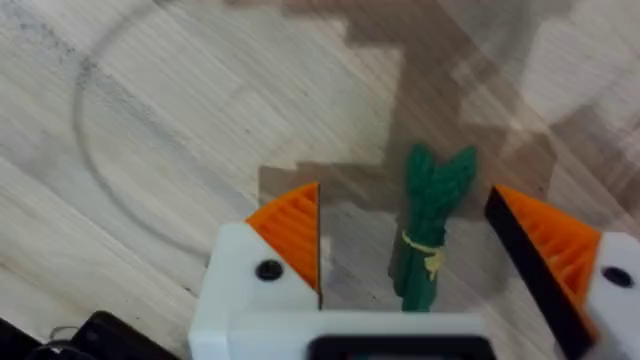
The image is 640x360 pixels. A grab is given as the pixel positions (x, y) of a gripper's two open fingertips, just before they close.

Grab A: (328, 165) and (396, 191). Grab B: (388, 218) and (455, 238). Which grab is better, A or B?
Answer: B

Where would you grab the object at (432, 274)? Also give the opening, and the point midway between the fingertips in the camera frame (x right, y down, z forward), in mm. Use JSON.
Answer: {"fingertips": [[384, 219], [460, 224]], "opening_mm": 42, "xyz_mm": [60, 22, 206]}

